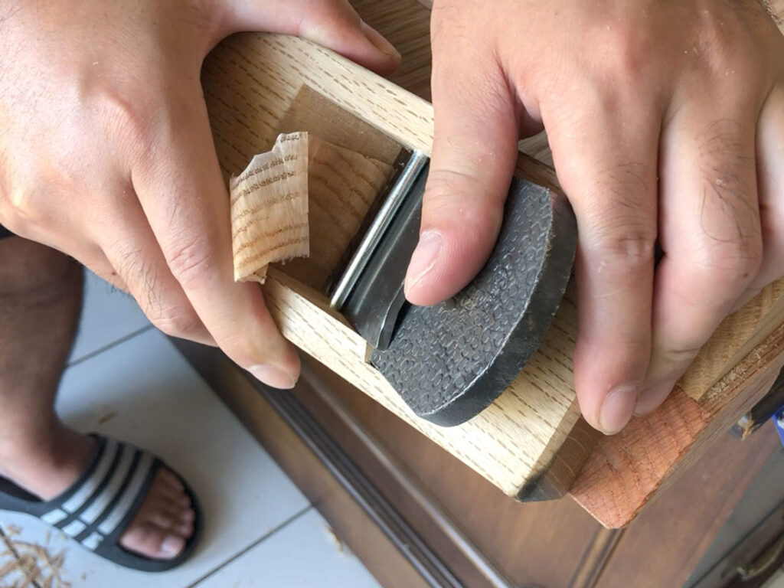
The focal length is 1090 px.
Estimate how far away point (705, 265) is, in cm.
25.6
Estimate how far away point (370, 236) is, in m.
0.299
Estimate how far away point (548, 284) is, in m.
0.248
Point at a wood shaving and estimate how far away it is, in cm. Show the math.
Position in the image: (271, 207)
Opposite edges: (253, 280), (292, 132)
Apparent size = sqrt((292 - 253)^2 + (280 - 132)^2) = 153 px
Actual size ≈ 4.1 cm
Distance from the camera = focal length * actual size / apparent size = 1090 * 4.1 / 153 = 29.2 cm
